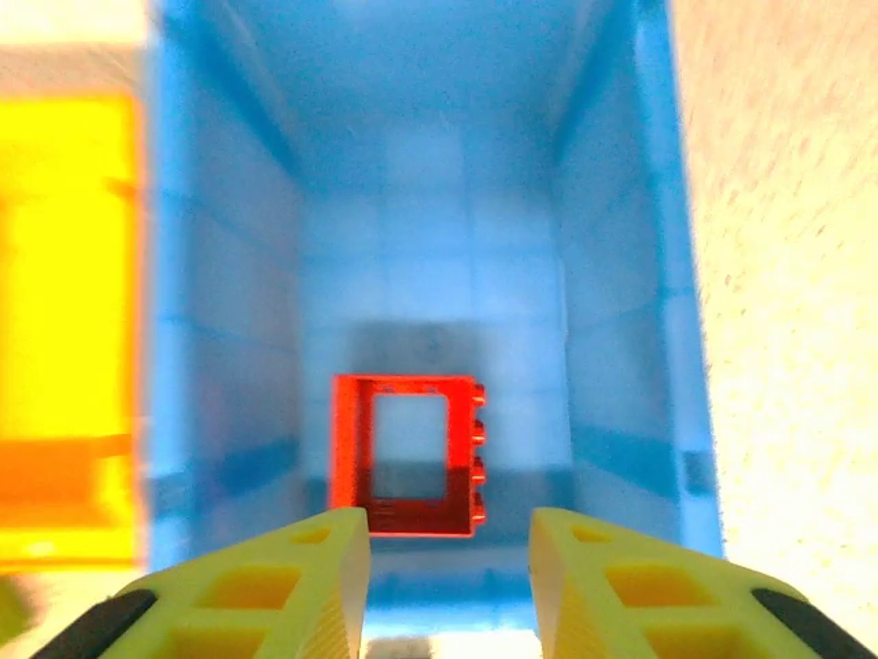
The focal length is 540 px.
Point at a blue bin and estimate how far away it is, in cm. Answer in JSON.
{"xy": [434, 186], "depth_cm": 26.2}
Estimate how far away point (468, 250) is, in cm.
25.9
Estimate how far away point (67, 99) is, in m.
0.19
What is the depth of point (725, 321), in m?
0.26
